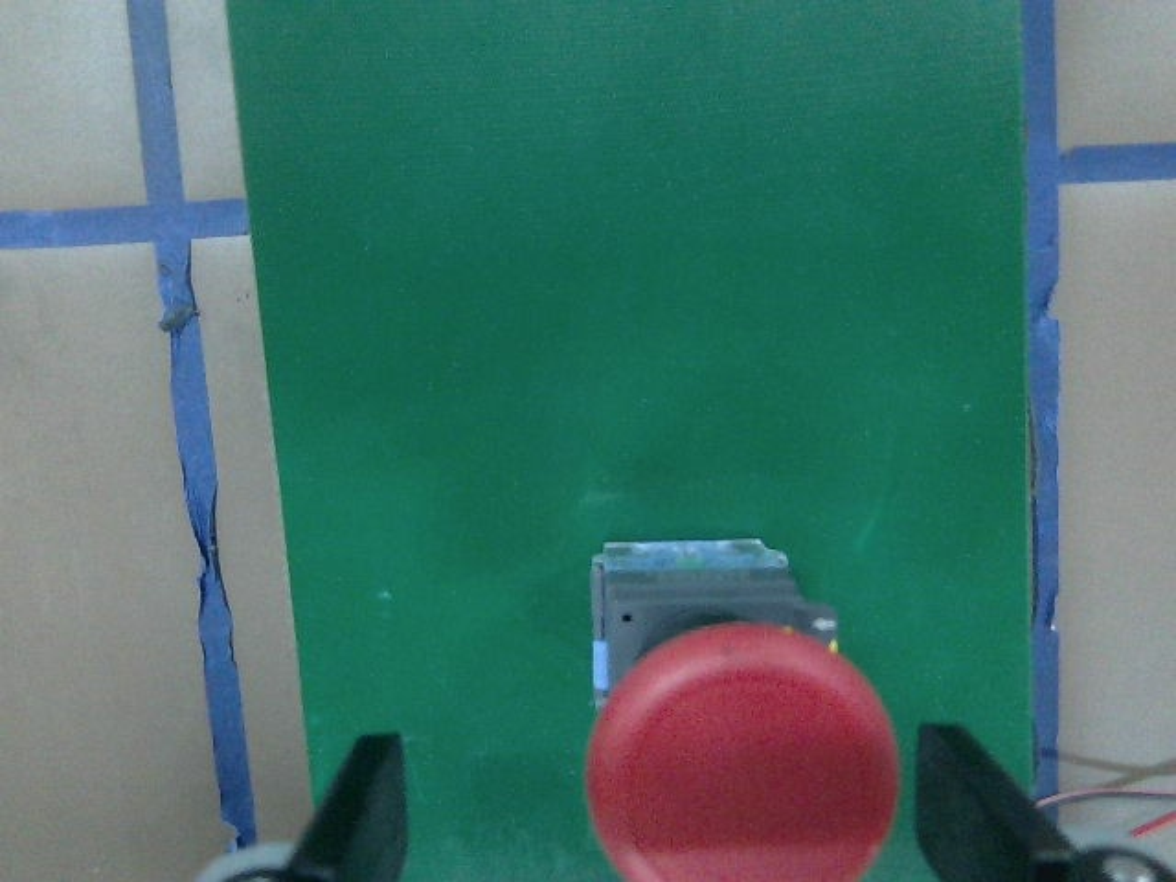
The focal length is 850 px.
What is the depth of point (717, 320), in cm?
16.6
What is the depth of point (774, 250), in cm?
16.4
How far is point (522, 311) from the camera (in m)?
0.165
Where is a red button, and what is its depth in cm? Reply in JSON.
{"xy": [745, 754], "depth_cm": 12.6}
